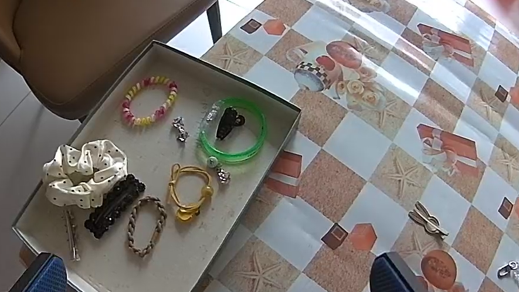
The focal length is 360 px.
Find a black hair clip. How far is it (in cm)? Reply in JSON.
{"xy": [115, 207], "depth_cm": 38.1}
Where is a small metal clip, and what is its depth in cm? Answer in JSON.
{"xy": [429, 220], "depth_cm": 35.6}
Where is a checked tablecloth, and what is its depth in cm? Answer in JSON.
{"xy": [373, 118], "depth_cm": 41.4}
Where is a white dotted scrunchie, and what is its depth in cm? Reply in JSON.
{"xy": [83, 182], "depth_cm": 37.2}
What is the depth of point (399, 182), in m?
0.38
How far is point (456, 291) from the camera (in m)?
0.32
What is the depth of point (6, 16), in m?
0.68
